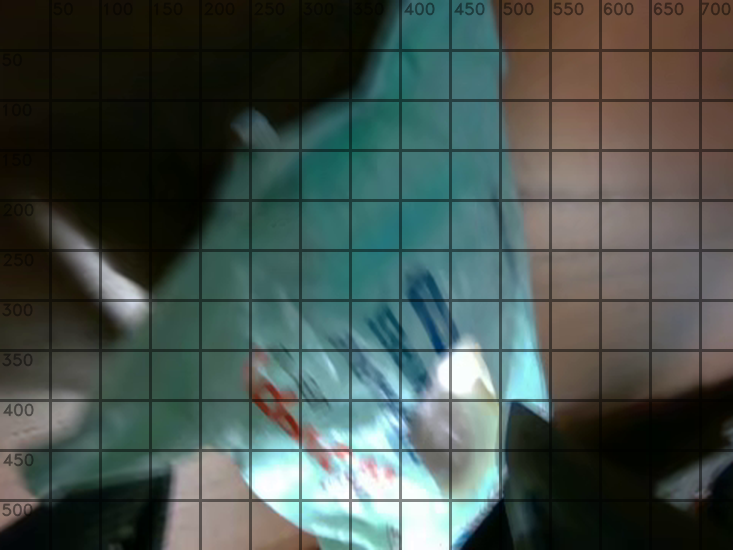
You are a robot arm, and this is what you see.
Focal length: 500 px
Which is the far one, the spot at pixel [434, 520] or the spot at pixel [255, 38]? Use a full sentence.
Between the spot at pixel [434, 520] and the spot at pixel [255, 38], the one lying at greater depth is the spot at pixel [434, 520].
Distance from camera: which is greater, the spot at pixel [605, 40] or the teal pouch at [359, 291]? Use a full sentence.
Of the spot at pixel [605, 40] and the teal pouch at [359, 291], the more remote from the camera is the spot at pixel [605, 40].
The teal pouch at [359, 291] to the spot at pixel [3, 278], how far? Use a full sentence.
The real-world distance between the teal pouch at [359, 291] and the spot at pixel [3, 278] is approximately 5.4 centimeters.
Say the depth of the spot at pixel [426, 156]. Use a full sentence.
The scene depth at the spot at pixel [426, 156] is 6.5 centimeters.
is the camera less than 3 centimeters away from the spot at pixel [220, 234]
No.
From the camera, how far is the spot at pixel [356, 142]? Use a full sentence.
Measured from the camera, the spot at pixel [356, 142] is 6.1 centimeters away.
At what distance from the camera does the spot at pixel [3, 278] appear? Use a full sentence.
The distance between the lens and the spot at pixel [3, 278] is 7.0 centimeters.
